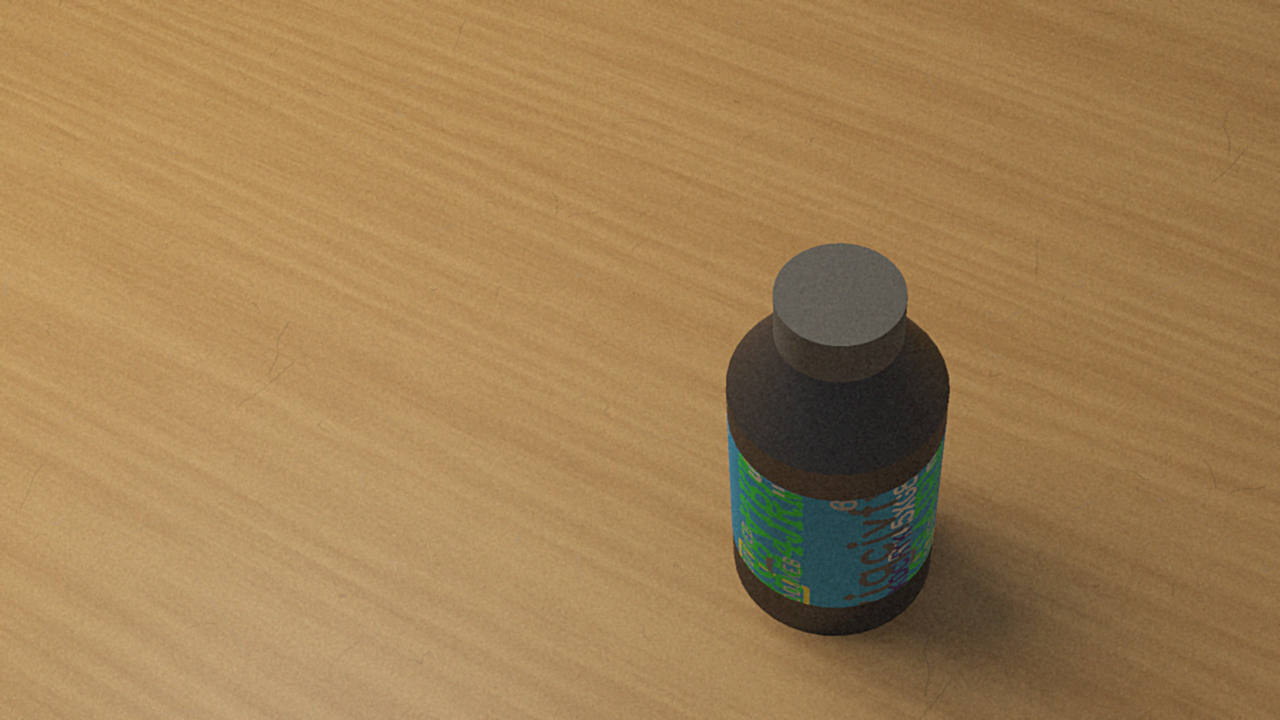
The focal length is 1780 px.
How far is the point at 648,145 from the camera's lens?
0.58 meters

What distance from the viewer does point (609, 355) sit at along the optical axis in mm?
527

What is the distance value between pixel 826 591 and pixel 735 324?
11.0 cm

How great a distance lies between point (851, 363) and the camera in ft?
1.29

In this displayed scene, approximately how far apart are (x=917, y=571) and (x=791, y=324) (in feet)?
0.32

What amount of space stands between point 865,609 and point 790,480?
6.0 centimetres

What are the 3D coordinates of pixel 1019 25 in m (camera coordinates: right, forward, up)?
(0.128, 0.603, 0.113)

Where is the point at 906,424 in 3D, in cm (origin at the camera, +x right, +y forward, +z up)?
(6.1, 40.6, -1.5)

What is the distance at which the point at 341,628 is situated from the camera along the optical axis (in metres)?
0.48

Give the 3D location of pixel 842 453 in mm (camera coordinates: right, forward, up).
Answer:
(46, 404, -21)

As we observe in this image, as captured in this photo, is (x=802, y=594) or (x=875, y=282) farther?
(x=802, y=594)

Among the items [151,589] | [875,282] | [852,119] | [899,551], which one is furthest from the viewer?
[852,119]

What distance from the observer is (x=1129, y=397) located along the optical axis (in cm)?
50.5

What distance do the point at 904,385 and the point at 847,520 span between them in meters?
0.04

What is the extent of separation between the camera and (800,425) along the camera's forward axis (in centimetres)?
40.5

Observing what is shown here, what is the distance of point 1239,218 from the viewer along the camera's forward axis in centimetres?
54.4

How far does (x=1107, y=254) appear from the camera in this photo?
0.54m

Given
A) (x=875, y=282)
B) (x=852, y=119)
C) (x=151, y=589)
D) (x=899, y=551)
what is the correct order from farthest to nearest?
(x=852, y=119), (x=151, y=589), (x=899, y=551), (x=875, y=282)

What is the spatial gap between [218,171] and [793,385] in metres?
0.26

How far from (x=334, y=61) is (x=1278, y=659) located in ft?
1.18

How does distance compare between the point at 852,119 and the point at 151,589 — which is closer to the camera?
the point at 151,589

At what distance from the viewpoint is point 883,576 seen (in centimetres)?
44.6

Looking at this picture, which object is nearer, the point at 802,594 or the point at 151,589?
the point at 802,594
